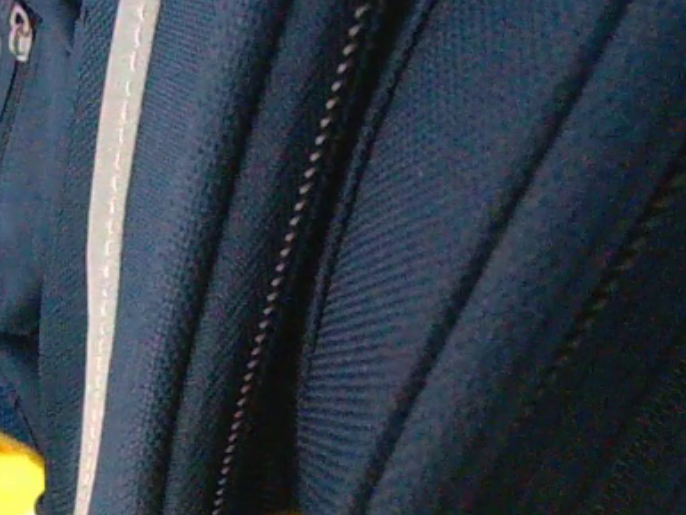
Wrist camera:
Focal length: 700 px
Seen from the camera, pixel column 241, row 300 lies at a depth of 7 centimeters.
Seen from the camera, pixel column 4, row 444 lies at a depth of 20 centimeters.
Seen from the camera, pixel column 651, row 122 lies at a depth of 5 centimeters.
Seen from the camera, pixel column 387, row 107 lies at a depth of 6 centimeters.
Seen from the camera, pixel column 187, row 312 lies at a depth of 7 centimeters.
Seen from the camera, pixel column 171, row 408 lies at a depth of 7 centimeters.
